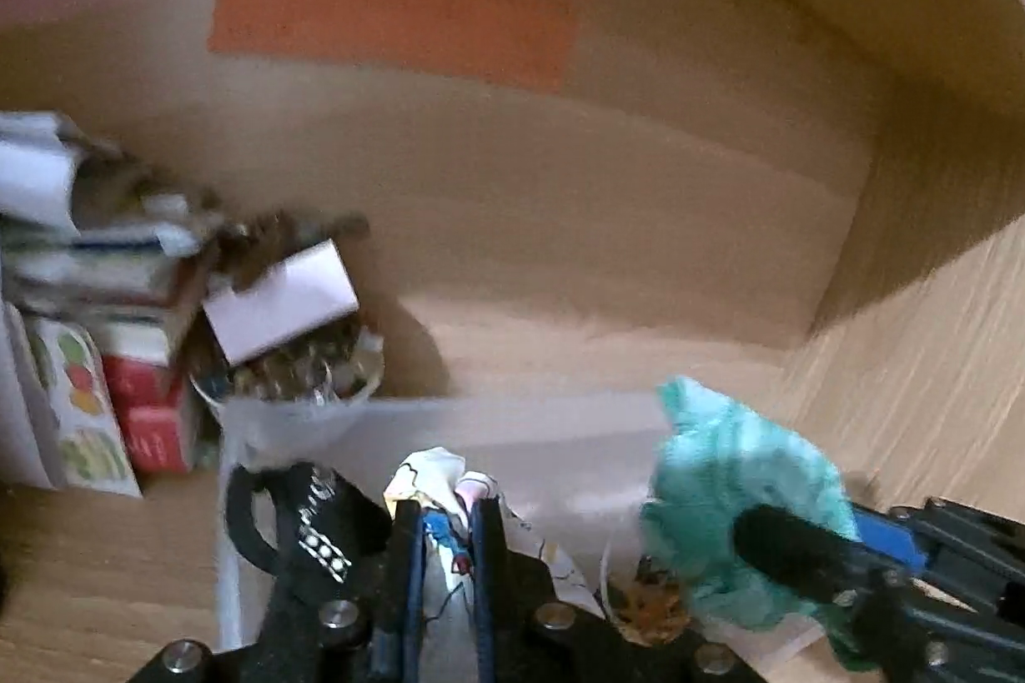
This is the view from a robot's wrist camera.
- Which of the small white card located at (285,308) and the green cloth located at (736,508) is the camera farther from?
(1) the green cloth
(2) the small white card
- (2)
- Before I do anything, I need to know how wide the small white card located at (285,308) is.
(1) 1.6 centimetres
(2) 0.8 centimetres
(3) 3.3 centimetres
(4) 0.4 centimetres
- (3)
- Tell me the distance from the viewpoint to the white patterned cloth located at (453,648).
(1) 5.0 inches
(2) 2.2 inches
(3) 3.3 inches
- (3)
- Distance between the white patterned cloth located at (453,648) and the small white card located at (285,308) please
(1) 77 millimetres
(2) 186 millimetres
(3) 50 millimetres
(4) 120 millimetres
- (2)
